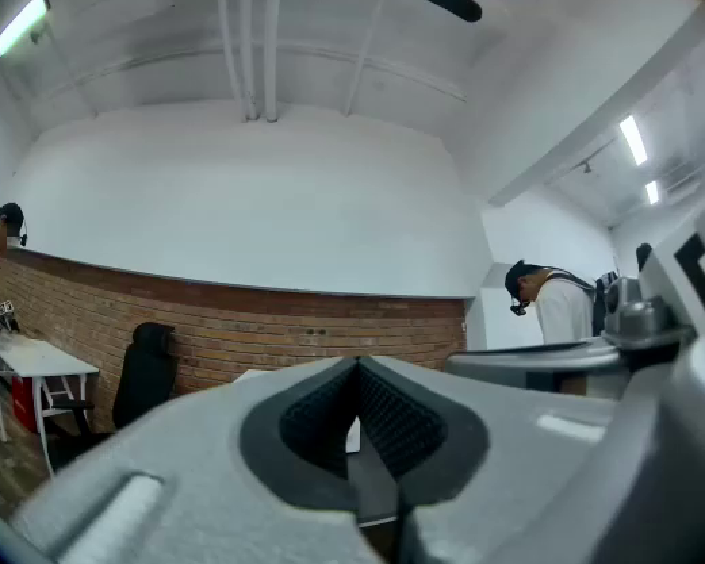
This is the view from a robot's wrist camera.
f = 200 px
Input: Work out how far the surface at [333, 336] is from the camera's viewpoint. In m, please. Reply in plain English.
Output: The distance between the lens and the surface at [333, 336] is 1.23 m.
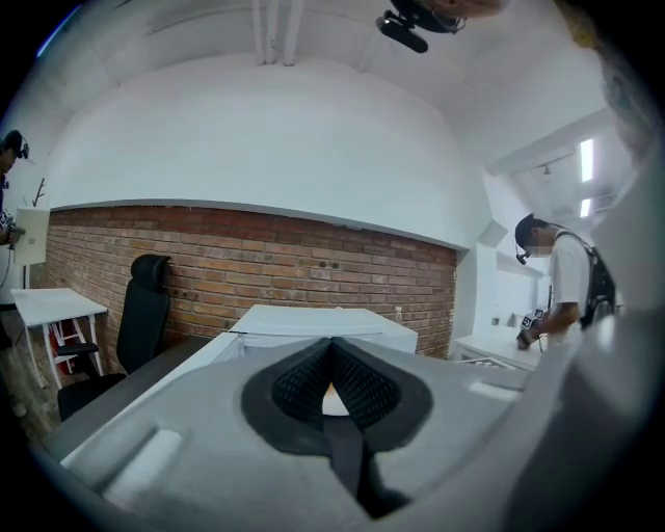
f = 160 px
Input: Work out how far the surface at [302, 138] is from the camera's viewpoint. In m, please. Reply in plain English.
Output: The distance between the lens and the surface at [302, 138] is 0.72 m.
